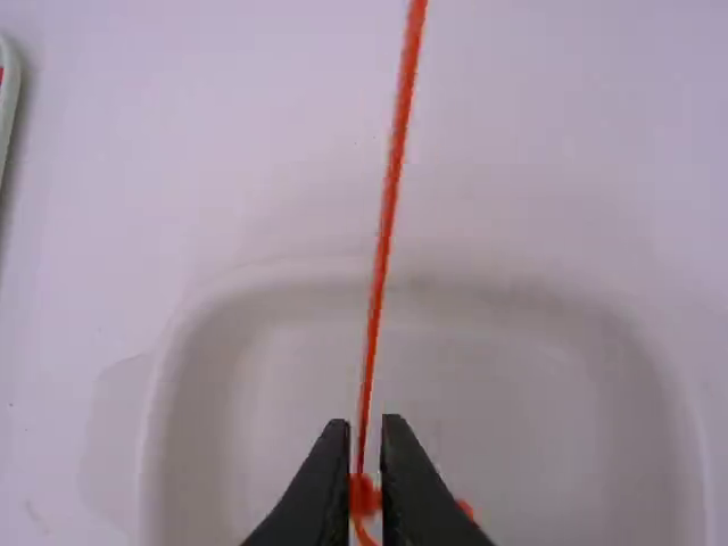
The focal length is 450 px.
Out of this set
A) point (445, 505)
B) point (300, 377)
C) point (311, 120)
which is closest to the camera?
point (445, 505)

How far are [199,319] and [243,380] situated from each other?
0.134 ft

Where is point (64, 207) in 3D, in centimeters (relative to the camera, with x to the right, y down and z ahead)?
(-15.8, -3.7, 23.1)

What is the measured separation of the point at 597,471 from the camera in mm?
174

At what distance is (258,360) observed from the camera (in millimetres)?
200

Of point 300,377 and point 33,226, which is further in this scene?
point 33,226

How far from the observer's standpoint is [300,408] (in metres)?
0.196

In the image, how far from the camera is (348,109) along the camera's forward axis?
8.75 inches

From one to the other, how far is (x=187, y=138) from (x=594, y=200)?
202 mm

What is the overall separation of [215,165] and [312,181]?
5.1cm

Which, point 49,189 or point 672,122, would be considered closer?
point 672,122

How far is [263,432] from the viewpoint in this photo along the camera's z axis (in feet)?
0.641

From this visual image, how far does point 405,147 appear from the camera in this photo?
0.706 ft

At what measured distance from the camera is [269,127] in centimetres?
22.6

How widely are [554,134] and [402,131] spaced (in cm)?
7.1

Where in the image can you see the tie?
(381, 262)

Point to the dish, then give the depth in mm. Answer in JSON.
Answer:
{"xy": [535, 375], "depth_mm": 186}

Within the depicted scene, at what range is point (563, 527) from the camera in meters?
0.175

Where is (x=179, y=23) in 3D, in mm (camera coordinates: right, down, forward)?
(-103, -141, 243)
